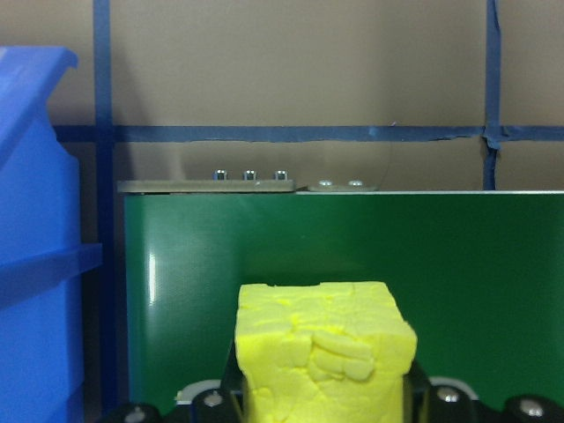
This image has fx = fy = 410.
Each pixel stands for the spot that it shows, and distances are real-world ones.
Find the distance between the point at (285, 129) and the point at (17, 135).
14.0 cm

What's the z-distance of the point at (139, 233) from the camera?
17.8 cm

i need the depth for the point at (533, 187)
25.7 cm

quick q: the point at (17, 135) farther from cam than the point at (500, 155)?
No

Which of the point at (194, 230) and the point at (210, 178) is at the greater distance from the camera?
The point at (210, 178)

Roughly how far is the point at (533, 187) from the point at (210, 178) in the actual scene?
20.3 cm

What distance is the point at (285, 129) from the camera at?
24.9 cm

